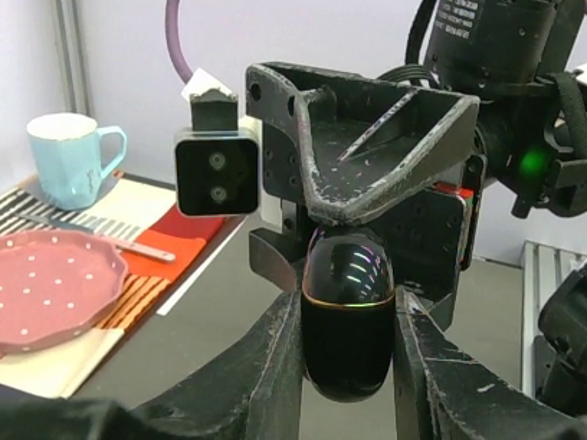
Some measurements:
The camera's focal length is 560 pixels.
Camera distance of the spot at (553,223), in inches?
30.3 in.
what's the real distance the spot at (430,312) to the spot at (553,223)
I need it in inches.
25.6 in.
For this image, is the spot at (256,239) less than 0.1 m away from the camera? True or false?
False.
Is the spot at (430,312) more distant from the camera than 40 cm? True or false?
False.
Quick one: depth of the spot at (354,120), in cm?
21.6 cm.
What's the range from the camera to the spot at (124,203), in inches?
31.8 in.
